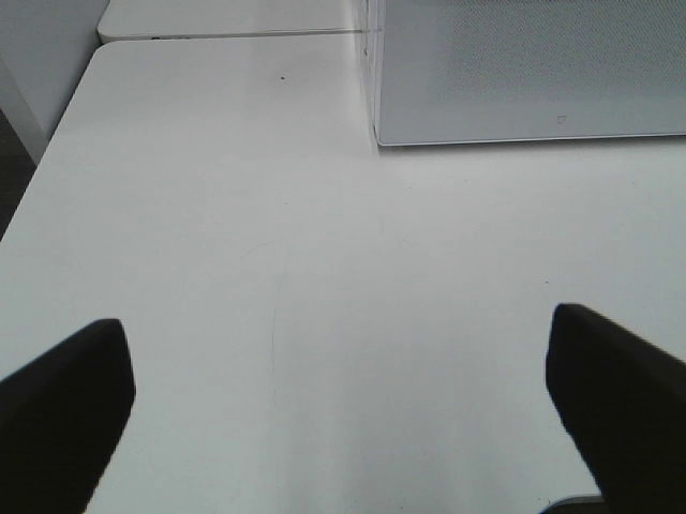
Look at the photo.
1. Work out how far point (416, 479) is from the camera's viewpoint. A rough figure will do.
13 inches
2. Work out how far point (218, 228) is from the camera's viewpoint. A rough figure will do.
19 inches
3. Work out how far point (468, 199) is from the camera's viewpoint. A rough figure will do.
20 inches
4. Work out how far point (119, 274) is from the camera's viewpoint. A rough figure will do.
18 inches
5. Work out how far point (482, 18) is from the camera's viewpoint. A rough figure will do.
17 inches
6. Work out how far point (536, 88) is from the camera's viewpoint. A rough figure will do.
19 inches
